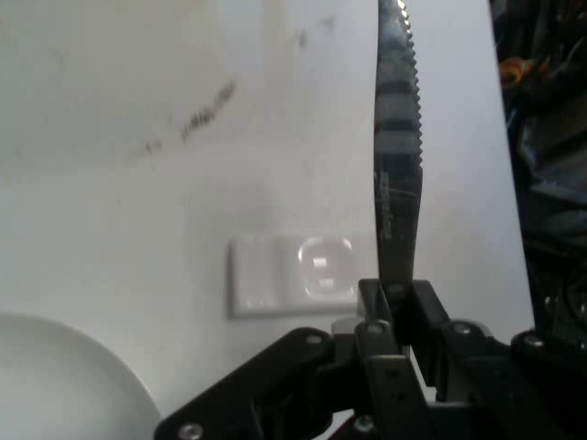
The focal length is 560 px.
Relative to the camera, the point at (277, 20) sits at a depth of 34.6 cm.
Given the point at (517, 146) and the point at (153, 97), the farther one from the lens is the point at (517, 146).
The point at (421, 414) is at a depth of 10.0 cm.
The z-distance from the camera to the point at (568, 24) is 62.7 cm.
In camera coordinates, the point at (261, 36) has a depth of 34.3 cm.
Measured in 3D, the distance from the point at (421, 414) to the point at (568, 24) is 64.8 cm.
